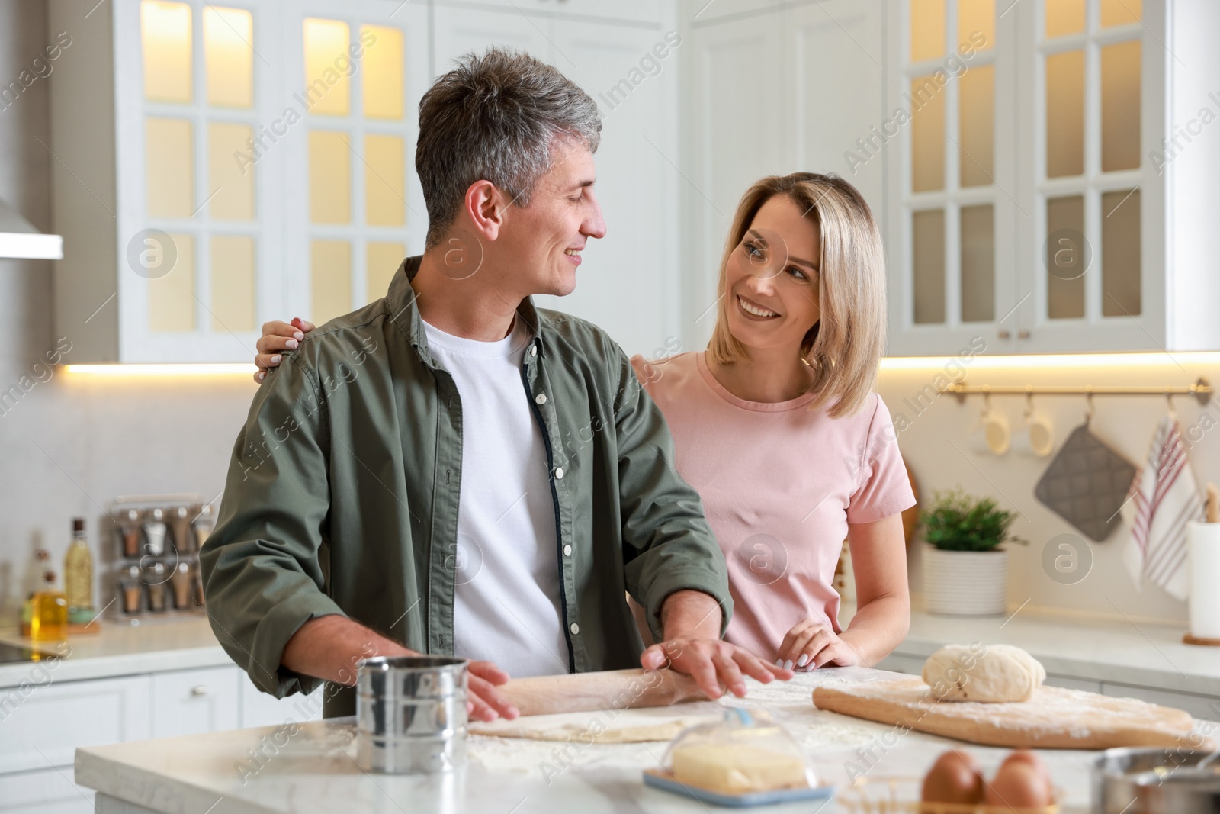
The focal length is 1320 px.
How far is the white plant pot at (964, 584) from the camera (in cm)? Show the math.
Endpoints: (922, 579), (1006, 579)
Real size: about 19.7 cm
Size in the image = 1006 - 922 = 84 px
Depth = focal length * real size / size in the image = 1320 * 19.7 / 84 = 309.6 cm
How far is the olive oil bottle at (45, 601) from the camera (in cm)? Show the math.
Endpoints: (45, 550), (45, 641)
Real size: about 19.1 cm
Size in the image = 641 - 550 = 91 px
Depth = focal length * real size / size in the image = 1320 * 19.1 / 91 = 277.1 cm
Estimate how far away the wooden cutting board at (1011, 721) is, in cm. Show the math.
Endpoints: (815, 704), (1193, 726)
Real size: about 33.3 cm
Size in the image = sqrt((1193 - 815)^2 + (726 - 704)^2) = 379 px
Depth = focal length * real size / size in the image = 1320 * 33.3 / 379 = 116.0 cm
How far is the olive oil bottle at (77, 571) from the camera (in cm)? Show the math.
Endpoints: (76, 517), (80, 624)
Real size: about 23.9 cm
Size in the image = sqrt((80 - 76)^2 + (624 - 517)^2) = 107 px
Depth = focal length * real size / size in the image = 1320 * 23.9 / 107 = 294.8 cm
